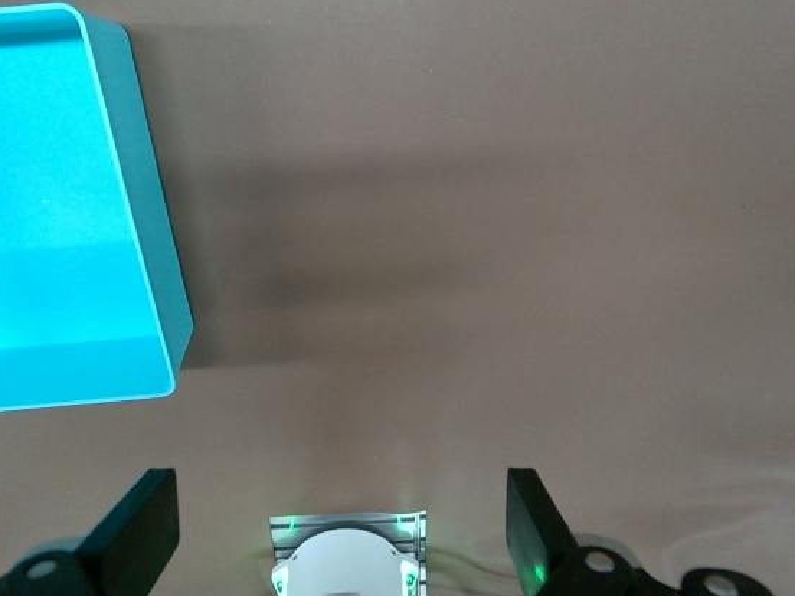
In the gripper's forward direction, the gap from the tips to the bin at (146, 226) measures 30 centimetres.
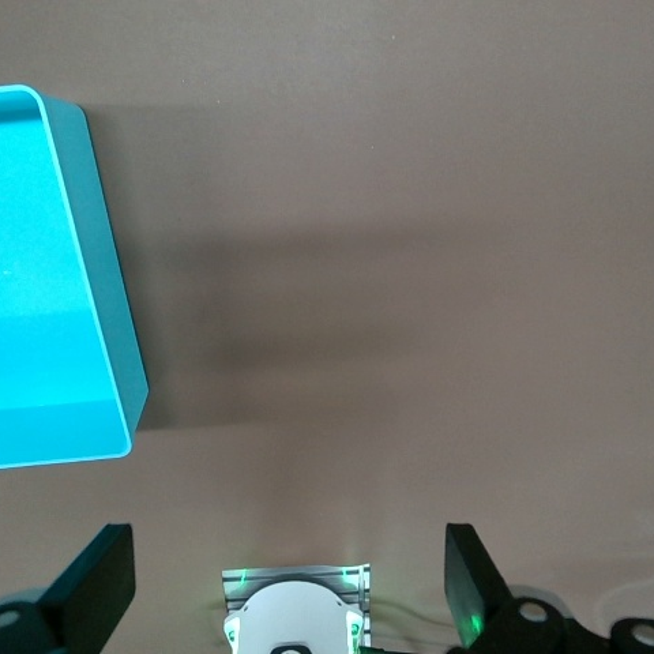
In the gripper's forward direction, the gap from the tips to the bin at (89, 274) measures 26 centimetres.
